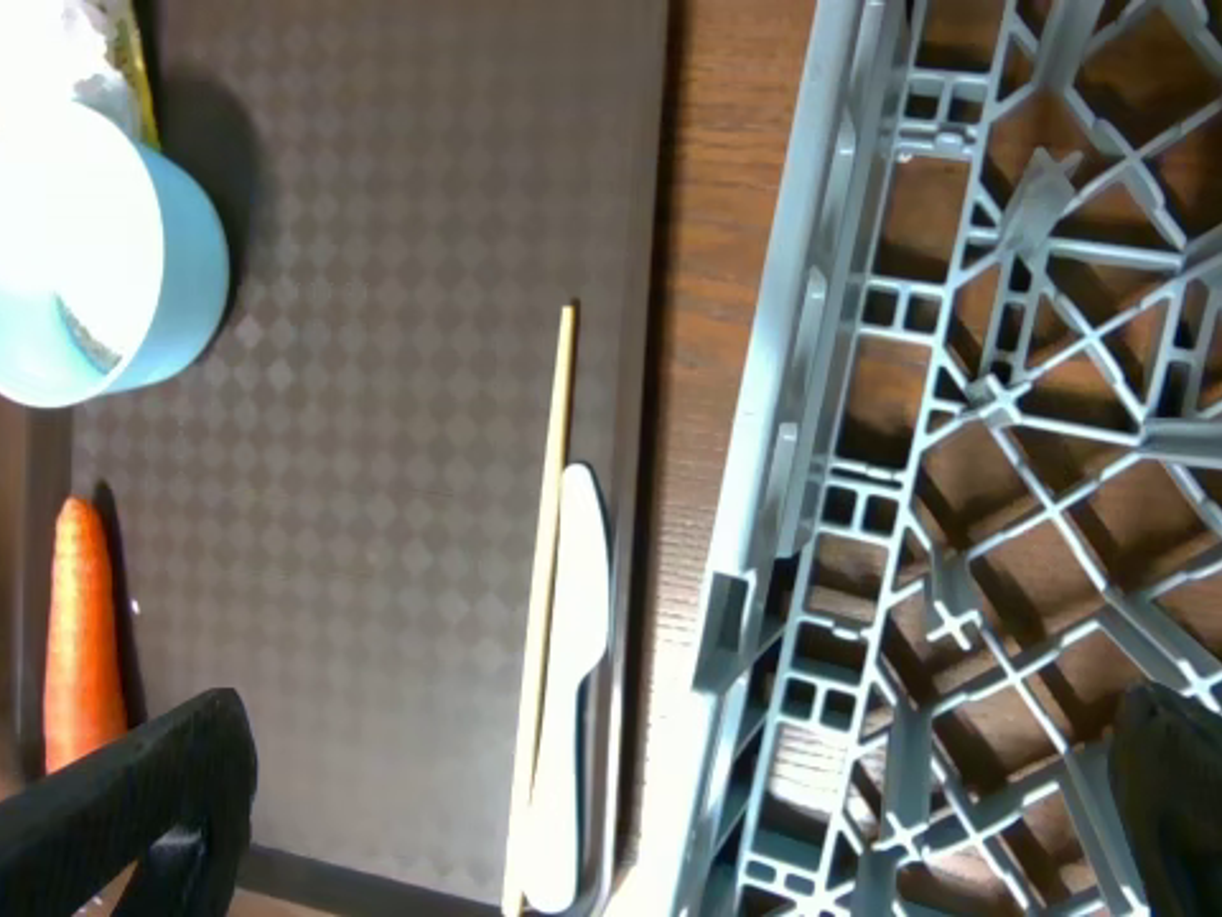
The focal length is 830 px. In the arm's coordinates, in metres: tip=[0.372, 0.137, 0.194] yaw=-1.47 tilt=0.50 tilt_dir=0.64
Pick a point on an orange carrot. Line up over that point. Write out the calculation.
Orange carrot: at (82, 704)
Where the gripper would land: (848, 554)
Error right in the picture ≈ -0.328 m
Error up in the picture ≈ -0.077 m
Picture right, in the arm's axes = (cos(yaw), sin(yaw)) = (cos(-1.47), sin(-1.47)) = (0.101, -0.995)
Picture up, in the arm's axes = (-sin(yaw), cos(yaw)) = (0.995, 0.101)
Move = error right · picture right + error up · picture up = -0.328 · (0.101, -0.995) + (-0.077) · (0.995, 0.101) = (-0.110, 0.319) m
New position = tip + move = (0.372, 0.137) + (-0.110, 0.319) = (0.262, 0.456) m
Distance to move = √((-0.110)² + 0.319²) = 0.337 m
Lined up before moving (within 0.02 m)? 0.337 ≥ 0.02, so no
